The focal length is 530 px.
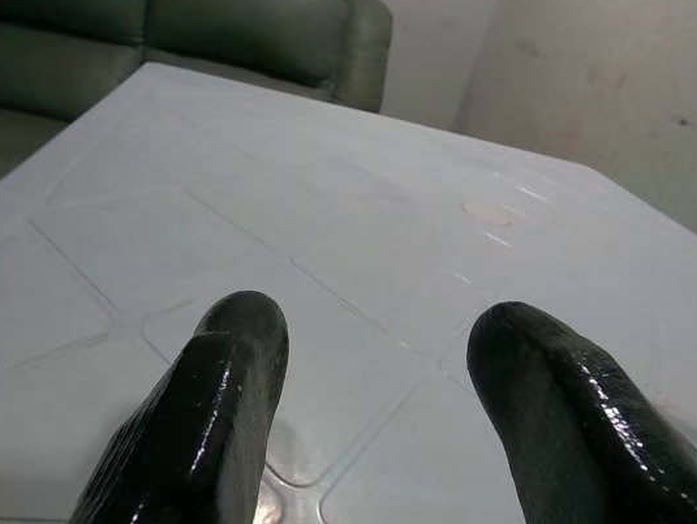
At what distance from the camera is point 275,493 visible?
0.174 meters

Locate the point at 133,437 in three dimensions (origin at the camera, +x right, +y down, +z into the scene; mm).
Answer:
(-26, 21, 61)

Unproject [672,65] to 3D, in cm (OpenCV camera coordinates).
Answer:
(62.2, -37.6, 100.6)

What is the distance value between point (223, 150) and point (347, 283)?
23.1 centimetres

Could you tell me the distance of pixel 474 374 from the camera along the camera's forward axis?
0.103 metres

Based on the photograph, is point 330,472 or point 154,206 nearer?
point 330,472

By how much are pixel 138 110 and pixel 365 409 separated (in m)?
0.436

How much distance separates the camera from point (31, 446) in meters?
0.164

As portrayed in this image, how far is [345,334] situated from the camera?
27.0 cm

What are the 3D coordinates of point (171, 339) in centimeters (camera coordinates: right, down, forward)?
(-7.8, 3.5, 22.9)

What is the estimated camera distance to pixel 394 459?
0.202m

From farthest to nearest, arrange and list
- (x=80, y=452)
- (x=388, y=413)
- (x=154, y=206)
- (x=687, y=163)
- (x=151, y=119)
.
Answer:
(x=687, y=163), (x=151, y=119), (x=154, y=206), (x=388, y=413), (x=80, y=452)

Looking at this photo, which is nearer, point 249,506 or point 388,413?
point 249,506

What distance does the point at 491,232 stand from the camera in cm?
48.3

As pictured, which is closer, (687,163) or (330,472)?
(330,472)

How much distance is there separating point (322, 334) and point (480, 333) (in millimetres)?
167

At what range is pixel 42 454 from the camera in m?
0.162

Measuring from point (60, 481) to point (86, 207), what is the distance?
0.659ft

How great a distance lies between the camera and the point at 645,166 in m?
1.027

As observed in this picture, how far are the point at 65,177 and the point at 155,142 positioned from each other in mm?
123

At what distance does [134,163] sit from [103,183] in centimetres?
5.1

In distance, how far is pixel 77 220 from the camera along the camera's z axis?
0.977 ft

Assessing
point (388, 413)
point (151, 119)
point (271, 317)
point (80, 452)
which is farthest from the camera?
point (151, 119)
